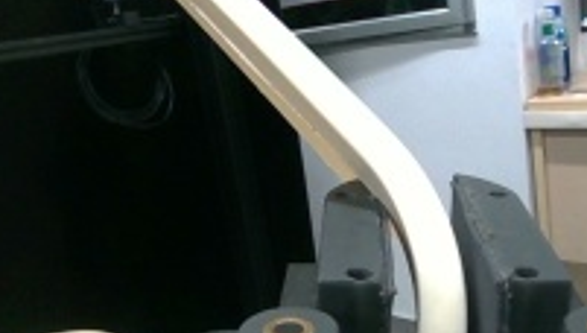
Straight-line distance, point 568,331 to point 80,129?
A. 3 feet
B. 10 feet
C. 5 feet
C.

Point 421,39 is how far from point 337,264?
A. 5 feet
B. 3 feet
A.

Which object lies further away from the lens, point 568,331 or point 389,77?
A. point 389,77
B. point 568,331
A.

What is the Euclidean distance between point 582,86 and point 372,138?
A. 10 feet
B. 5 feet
B.

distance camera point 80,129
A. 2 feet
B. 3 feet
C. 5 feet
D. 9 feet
C.

